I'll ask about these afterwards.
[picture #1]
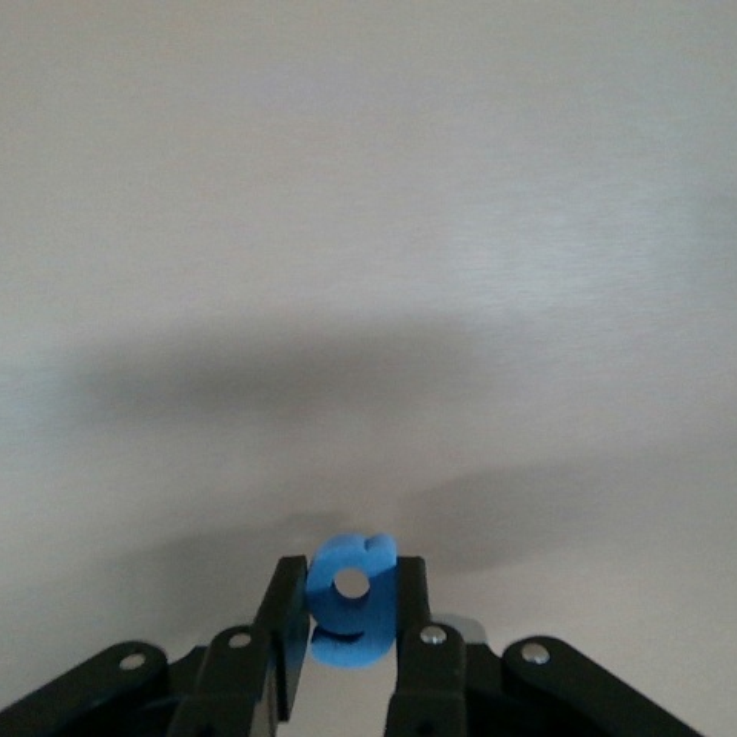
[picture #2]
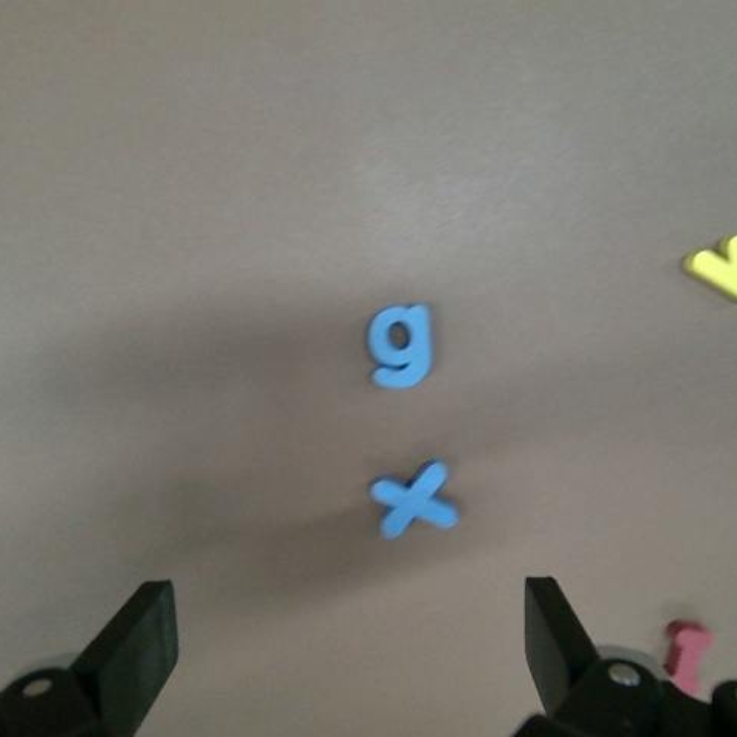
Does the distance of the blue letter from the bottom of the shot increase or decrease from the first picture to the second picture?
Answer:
increase
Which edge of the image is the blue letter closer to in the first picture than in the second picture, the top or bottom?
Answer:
bottom
